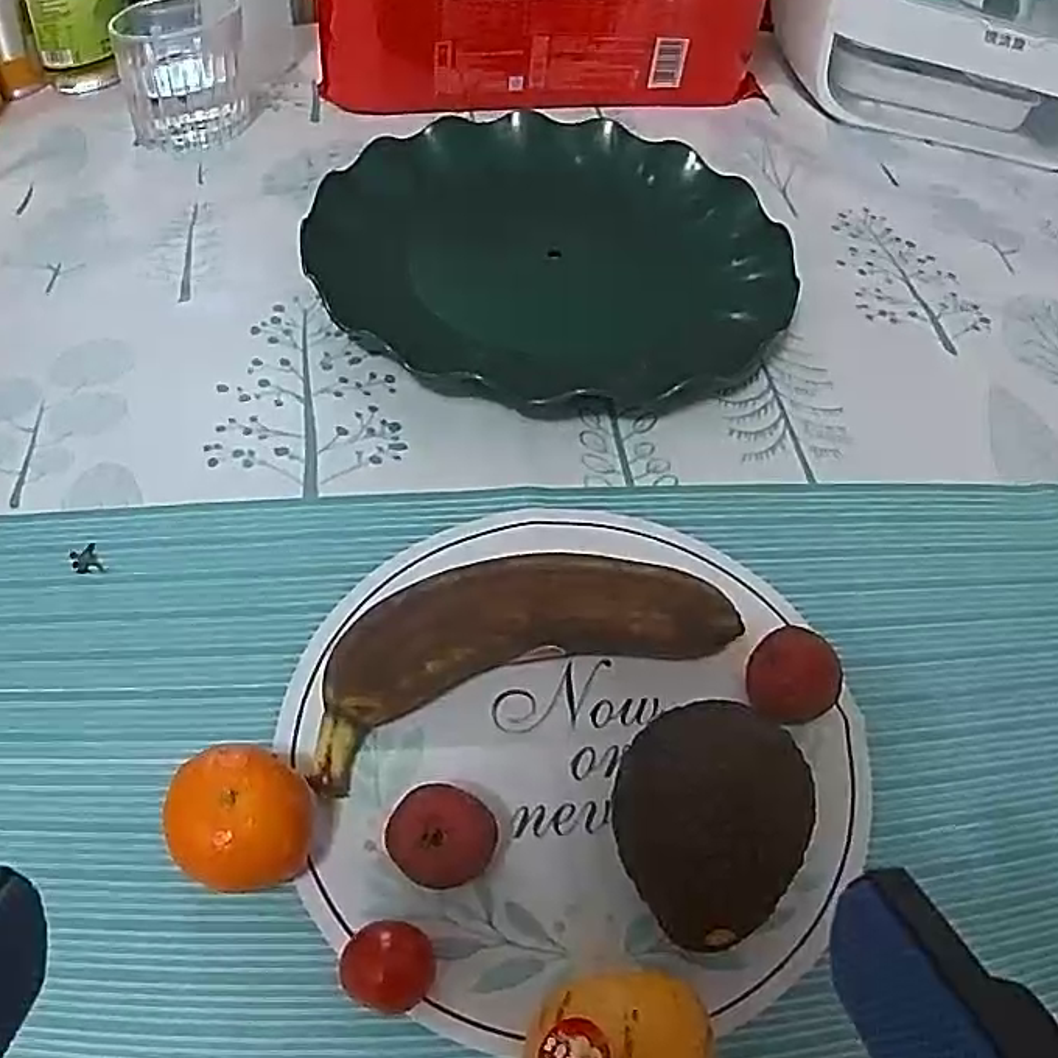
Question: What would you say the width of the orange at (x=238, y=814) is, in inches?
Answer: 1.7 in

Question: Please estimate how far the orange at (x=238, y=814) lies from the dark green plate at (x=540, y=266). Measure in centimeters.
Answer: 30.9 cm

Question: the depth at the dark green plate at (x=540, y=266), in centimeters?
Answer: 44.7 cm

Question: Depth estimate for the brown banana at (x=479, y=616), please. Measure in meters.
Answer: 0.309 m

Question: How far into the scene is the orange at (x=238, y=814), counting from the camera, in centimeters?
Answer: 26.8 cm

